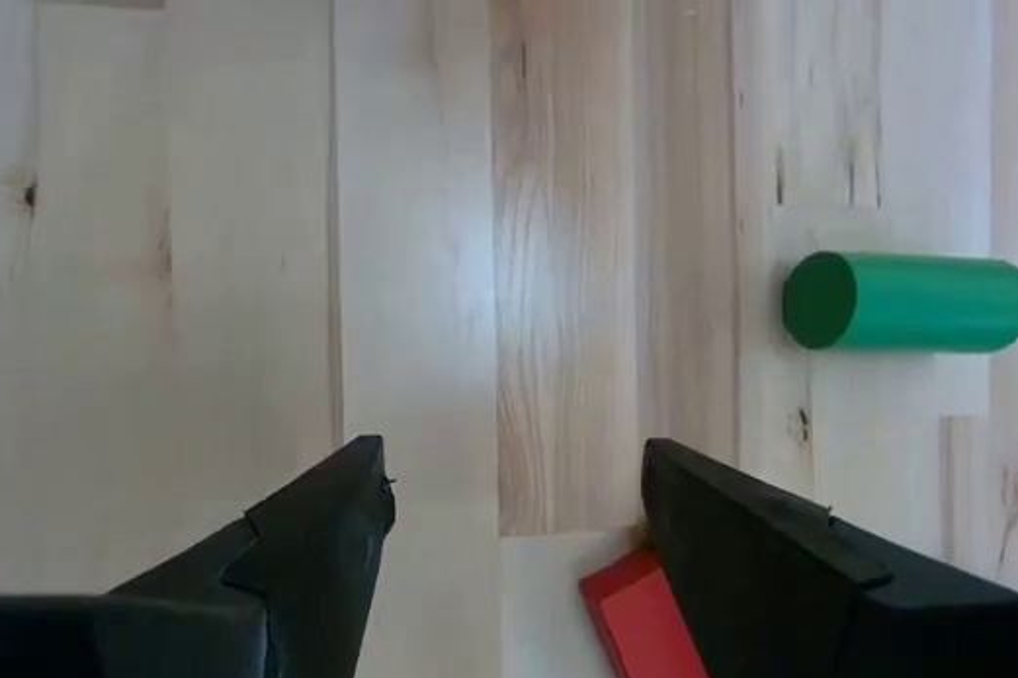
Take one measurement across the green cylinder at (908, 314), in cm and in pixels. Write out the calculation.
True size ≈ 2.7 cm
Opposite edges: (908, 349), (910, 257)
Apparent size = √((910 - 908)² + (349 - 257)²) = 92 px
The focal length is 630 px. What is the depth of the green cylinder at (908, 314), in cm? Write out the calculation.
Distance = focal length × true size / apparent size = 630 × 2.7 / 92 = 18.5 cm
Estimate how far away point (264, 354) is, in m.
0.172
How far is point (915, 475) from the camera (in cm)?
21.2
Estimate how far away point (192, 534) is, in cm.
17.0
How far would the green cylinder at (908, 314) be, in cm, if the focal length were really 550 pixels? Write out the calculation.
Distance = focal length × true size / apparent size = 550 × 2.7 / 92 = 16.1 cm
